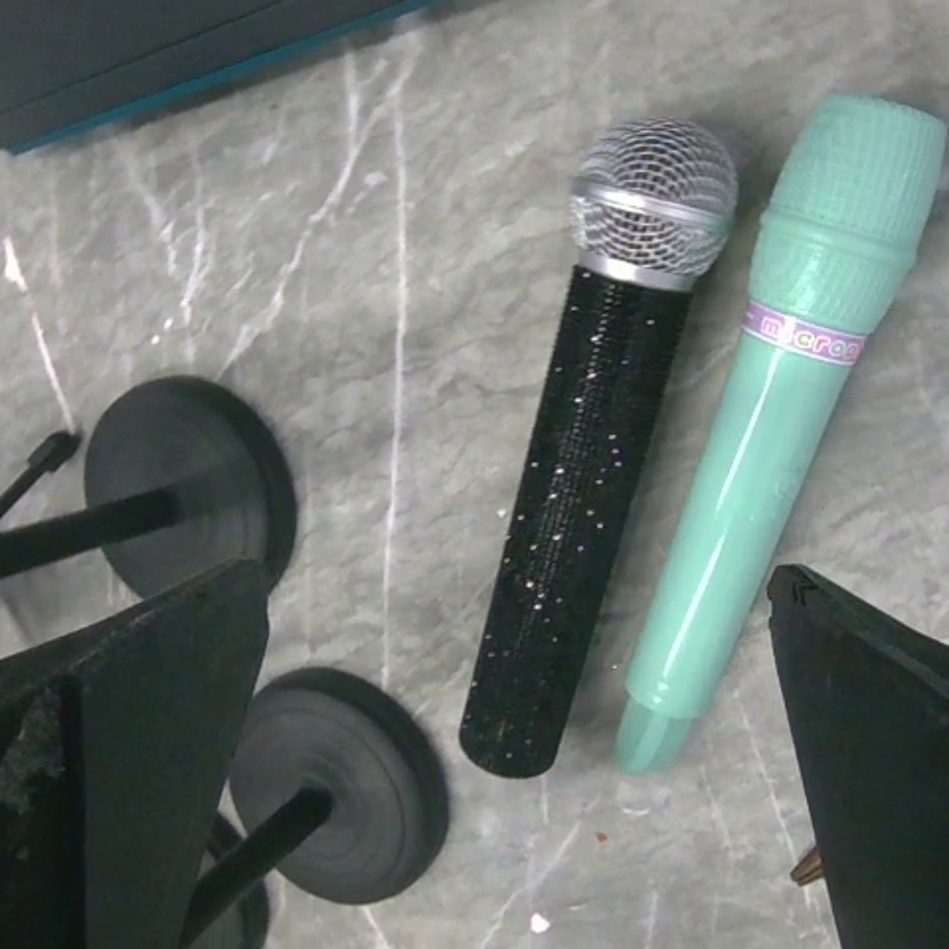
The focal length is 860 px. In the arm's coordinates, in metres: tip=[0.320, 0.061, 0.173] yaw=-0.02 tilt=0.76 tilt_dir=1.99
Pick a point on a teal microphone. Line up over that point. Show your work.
Teal microphone: pixel (843, 222)
Where the gripper would land: (695, 451)
Offset right in the picture ~ 0.043 m
Offset up in the picture ~ 0.069 m
Picture right, in the arm's axes = (cos(yaw), sin(yaw)) = (cos(-0.02), sin(-0.02)) = (1.000, -0.020)
Picture up, in the arm's axes = (-sin(yaw), cos(yaw)) = (0.020, 1.000)
Move = offset right * picture right + offset up * picture up = 0.043 * (1.000, -0.020) + 0.069 * (0.020, 1.000) = (0.044, 0.068) m
Target = tip + move = (0.320, 0.061) + (0.044, 0.068) = (0.364, 0.129) m
Length of the move = sqrt(0.044**2 + 0.068**2) = 0.081 m
Lined up already (within 0.02 m)? 0.081 >= 0.02, so no
